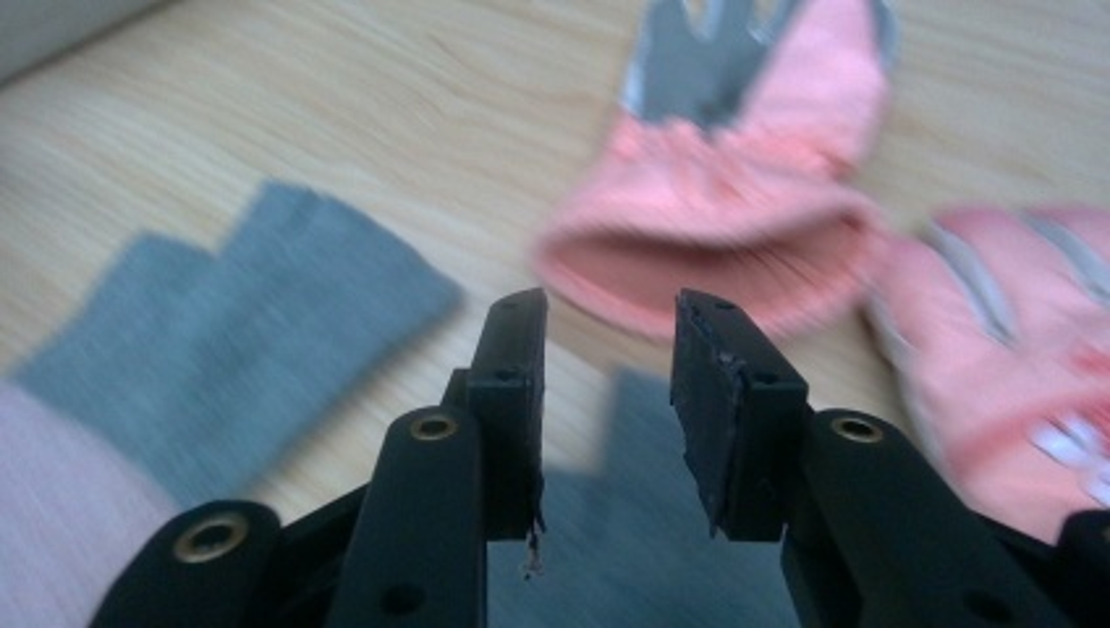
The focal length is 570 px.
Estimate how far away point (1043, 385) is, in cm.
14.1
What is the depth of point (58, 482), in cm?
14.6
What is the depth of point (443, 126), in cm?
25.1
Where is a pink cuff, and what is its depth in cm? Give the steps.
Position in the image: (634, 205)
Edges: (579, 188), (850, 307)
Apparent size = sqrt((850 - 579)^2 + (307 - 188)^2) = 296 px
Real size ≈ 8.8 cm
Distance = focal length * real size / apparent size = 570 * 8.8 / 296 = 16.9 cm
